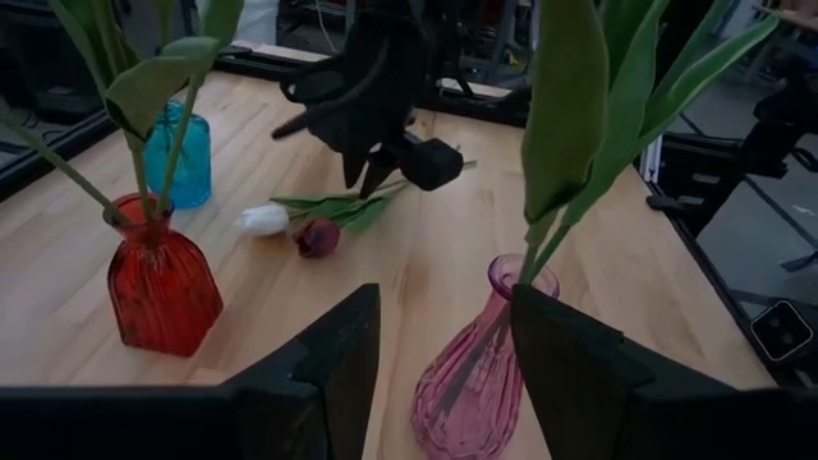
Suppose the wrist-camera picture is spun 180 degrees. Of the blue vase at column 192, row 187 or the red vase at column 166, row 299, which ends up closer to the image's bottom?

the blue vase

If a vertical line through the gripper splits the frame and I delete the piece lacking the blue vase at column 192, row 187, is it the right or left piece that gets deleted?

right

